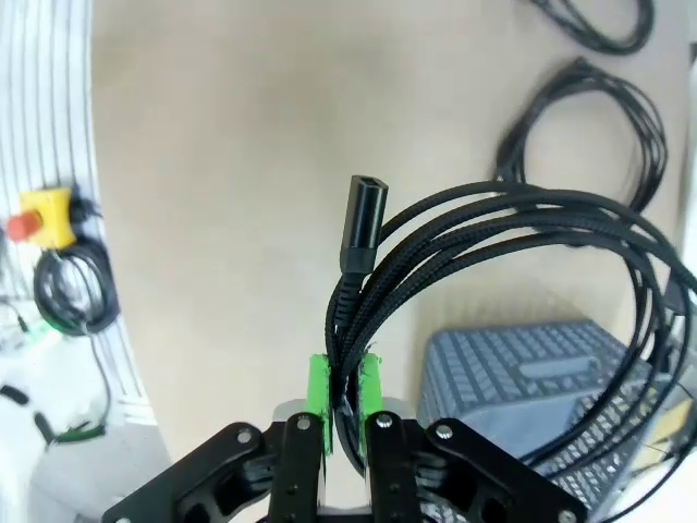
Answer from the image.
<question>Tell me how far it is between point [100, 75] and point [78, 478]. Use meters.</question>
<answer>1.790 meters</answer>
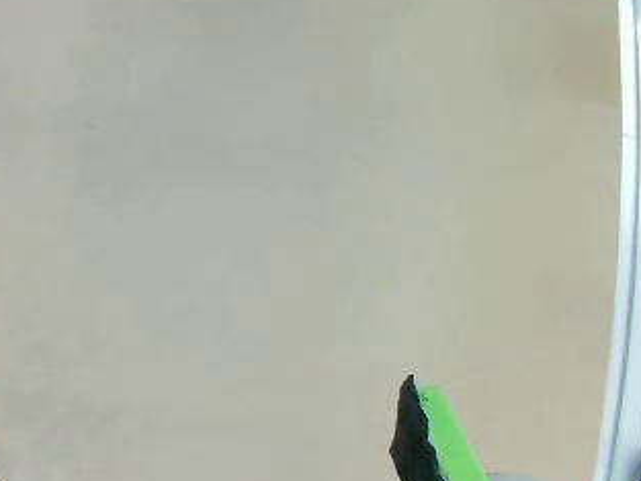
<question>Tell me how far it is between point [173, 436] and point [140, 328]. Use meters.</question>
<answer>0.049 meters</answer>
